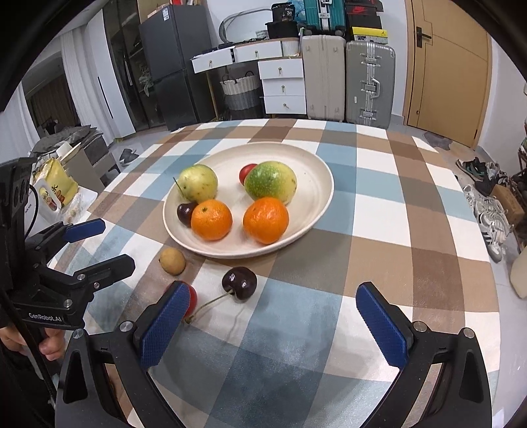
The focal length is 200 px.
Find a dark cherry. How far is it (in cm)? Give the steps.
Pixel: (239, 282)
Endpoints: (226, 272), (254, 292)
Span in the image = sqrt((254 - 226)^2 + (292 - 272)^2) = 34 px
True span: about 3.2 cm
Depth = focal length * true span / span in the image = 200 * 3.2 / 34 = 18.8 cm
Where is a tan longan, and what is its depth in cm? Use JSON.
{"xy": [172, 260], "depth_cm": 19.8}
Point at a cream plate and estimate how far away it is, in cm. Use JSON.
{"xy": [313, 171], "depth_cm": 28.8}
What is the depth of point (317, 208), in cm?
24.2
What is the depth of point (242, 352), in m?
0.153
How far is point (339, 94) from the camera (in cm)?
137.7
